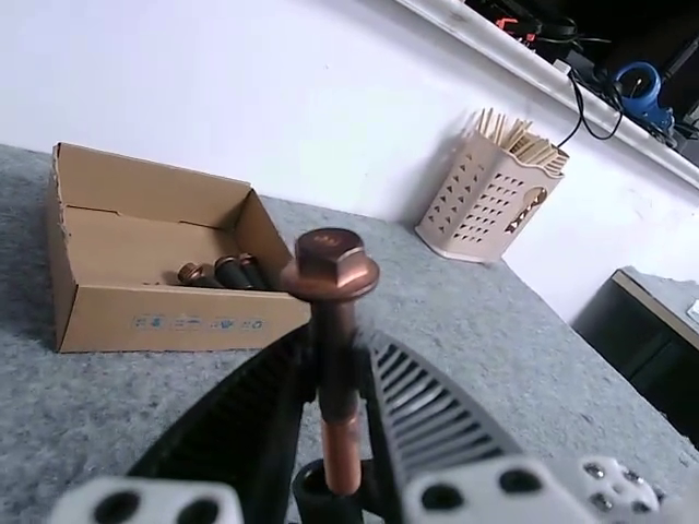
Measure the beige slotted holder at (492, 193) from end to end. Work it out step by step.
Actual size ≈ 15.7 cm
Edge pixels: (456, 259), (515, 158)
Apparent size = √((515 − 456)² + (259 − 158)²) = 117 px
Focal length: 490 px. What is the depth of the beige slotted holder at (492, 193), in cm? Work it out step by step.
Depth = focal length × actual size ÷ apparent size = 490 × 15.7 ÷ 117 = 65.8 cm
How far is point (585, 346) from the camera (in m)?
0.66
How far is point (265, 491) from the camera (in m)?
0.08
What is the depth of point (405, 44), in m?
0.53
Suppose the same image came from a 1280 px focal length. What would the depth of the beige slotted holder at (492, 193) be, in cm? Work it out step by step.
Depth = focal length × actual size ÷ apparent size = 1280 × 15.7 ÷ 117 = 171.8 cm
